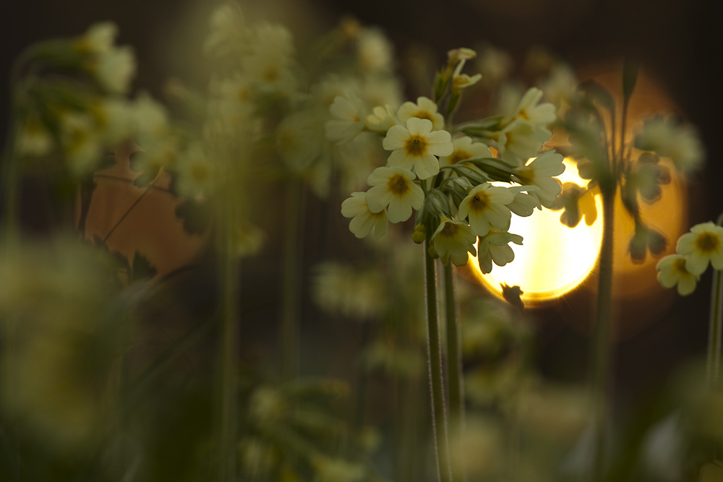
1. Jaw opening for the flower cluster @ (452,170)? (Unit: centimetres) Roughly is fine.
7 cm
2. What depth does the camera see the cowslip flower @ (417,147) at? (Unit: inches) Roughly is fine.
11 in
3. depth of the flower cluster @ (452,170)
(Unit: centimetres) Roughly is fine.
29 cm
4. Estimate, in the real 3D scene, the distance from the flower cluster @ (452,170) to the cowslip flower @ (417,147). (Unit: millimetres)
20 mm
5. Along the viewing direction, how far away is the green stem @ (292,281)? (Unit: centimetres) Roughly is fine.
38 cm
